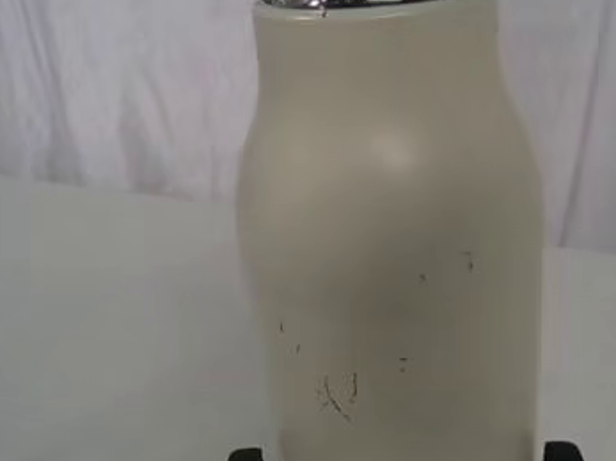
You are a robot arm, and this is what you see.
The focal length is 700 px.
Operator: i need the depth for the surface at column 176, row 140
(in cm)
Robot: 66.5
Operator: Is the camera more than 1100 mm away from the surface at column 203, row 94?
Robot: no
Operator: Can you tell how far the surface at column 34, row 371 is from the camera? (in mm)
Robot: 411
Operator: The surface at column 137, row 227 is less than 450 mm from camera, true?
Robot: no
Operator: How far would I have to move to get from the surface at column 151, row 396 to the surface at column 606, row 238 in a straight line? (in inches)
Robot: 13.1
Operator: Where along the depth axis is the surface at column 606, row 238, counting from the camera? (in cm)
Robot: 49.3
